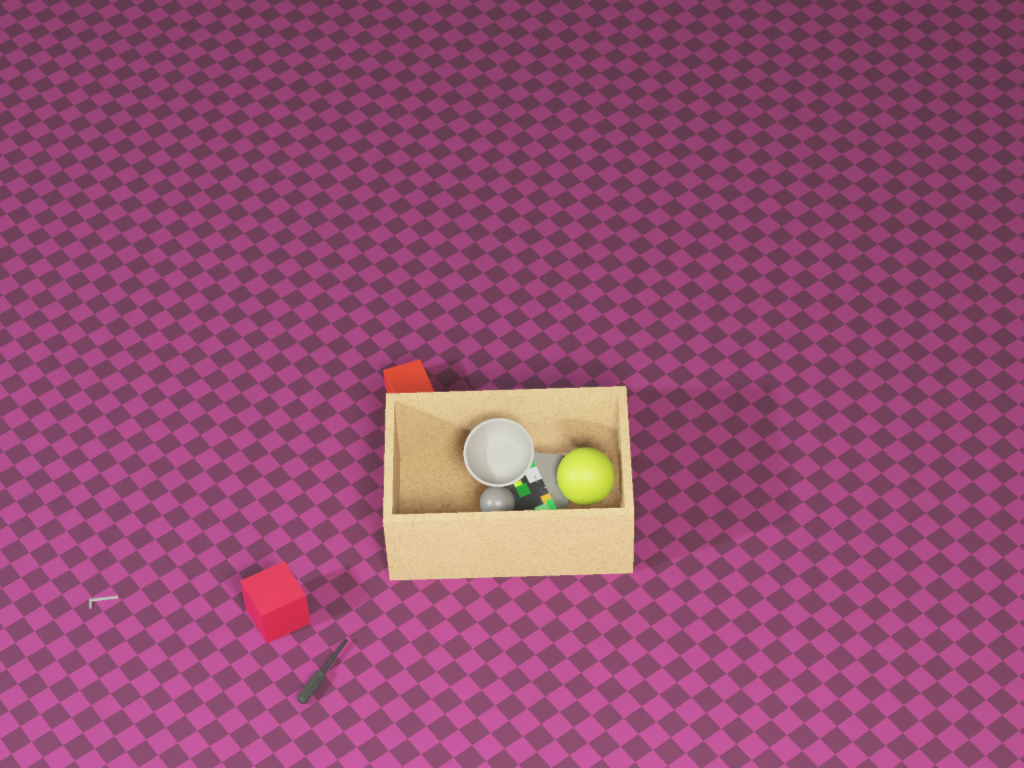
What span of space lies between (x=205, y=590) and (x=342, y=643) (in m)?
0.20

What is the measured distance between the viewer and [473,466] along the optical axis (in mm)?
2886

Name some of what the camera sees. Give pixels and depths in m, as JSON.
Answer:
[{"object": "ball", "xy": [497, 500], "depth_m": 2.855}, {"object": "bowl", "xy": [498, 452], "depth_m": 2.901}]

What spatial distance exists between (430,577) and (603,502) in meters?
0.24

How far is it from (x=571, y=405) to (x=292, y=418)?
1.258ft

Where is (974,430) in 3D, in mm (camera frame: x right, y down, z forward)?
(596, 60, 3022)

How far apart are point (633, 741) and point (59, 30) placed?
1.52m

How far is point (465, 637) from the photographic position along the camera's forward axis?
2837 mm

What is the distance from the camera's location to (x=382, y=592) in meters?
2.88

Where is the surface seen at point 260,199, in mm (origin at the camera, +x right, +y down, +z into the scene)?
(-357, -262, 3327)

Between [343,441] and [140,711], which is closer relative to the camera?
[140,711]

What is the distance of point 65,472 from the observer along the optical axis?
9.902 ft

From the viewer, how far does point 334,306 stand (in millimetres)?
3191

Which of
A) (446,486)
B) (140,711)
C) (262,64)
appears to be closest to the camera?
(140,711)

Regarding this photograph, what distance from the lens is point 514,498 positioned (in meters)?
2.90

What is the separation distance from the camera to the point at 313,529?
2.95 metres

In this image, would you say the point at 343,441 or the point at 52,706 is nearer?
the point at 52,706

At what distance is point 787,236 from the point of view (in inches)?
128.05
